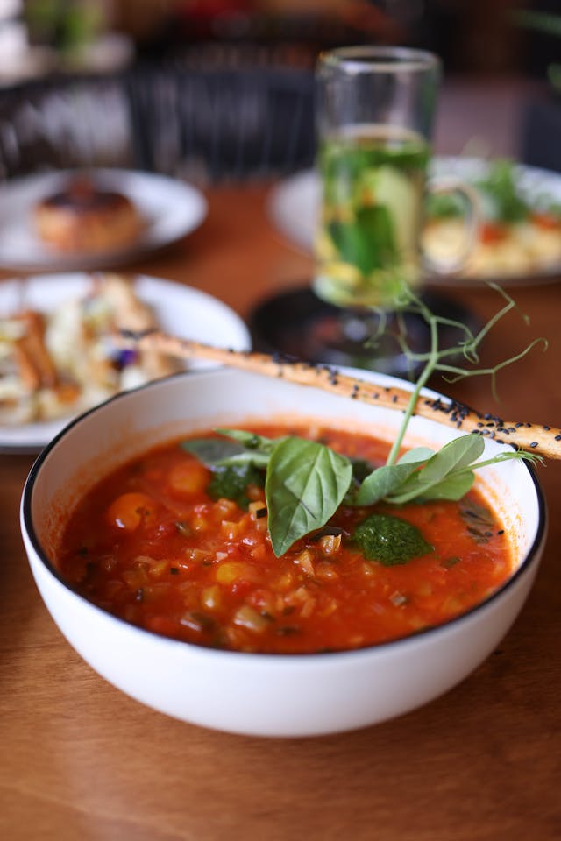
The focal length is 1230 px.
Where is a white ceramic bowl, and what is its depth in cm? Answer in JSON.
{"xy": [252, 674], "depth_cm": 36.7}
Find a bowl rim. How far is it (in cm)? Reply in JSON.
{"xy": [270, 656], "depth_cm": 36.6}
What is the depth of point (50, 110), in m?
1.173
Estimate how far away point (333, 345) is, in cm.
65.8
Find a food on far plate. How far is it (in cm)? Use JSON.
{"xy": [87, 218], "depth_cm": 87.4}
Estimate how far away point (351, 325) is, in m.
0.688
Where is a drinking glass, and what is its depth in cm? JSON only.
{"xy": [378, 175], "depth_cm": 66.8}
